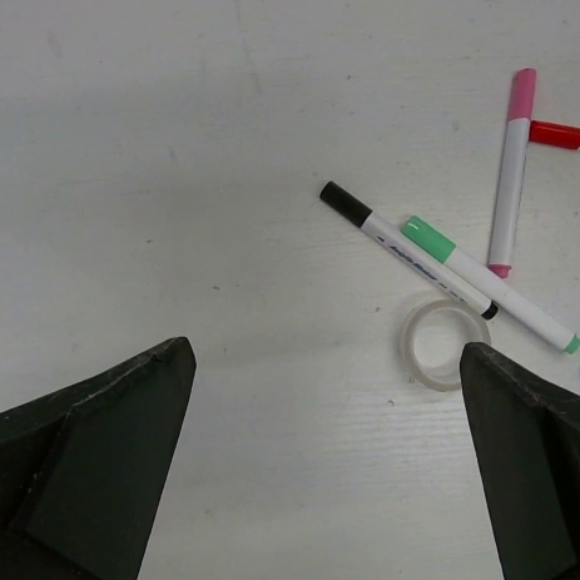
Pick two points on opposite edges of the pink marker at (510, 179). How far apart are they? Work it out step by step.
Actual size ≈ 12.1 cm
Endpoints: (498, 274), (525, 69)
Size in pixels = sqrt((525 - 498)^2 + (274 - 69)^2) = 207 px
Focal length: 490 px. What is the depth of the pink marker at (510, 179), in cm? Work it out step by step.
Depth = focal length * actual size / size in pixels = 490 * 12.1 / 207 = 28.6 cm
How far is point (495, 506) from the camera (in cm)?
11.8
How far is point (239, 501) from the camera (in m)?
0.287
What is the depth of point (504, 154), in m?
0.290
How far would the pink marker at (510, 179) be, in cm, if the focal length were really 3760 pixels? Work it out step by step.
Depth = focal length * actual size / size in pixels = 3760 * 12.1 / 207 = 219.8 cm
